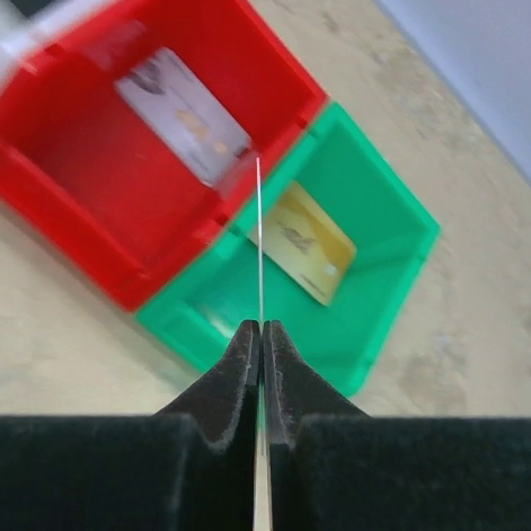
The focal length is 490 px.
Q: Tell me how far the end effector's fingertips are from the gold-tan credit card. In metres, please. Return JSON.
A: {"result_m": 0.228}
